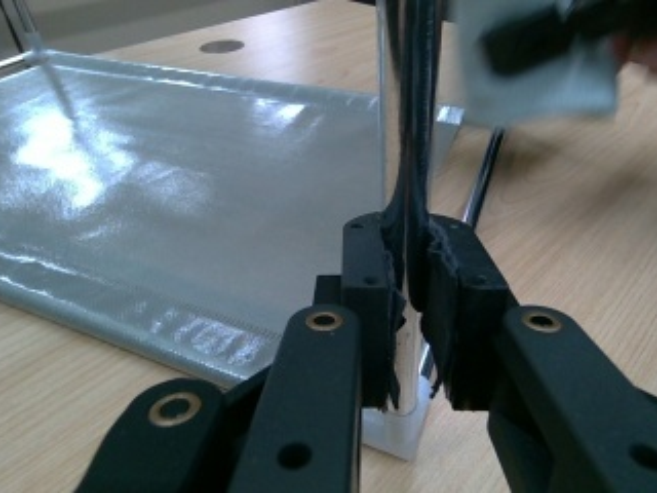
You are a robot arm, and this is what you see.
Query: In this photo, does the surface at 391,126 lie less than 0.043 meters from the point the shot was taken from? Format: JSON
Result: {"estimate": false}
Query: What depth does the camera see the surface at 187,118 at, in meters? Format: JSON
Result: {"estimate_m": 0.363}
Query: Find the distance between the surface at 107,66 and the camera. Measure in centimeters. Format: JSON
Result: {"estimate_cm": 46.4}
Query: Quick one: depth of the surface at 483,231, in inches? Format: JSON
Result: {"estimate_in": 9.3}
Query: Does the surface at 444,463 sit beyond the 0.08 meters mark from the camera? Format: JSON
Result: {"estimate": true}
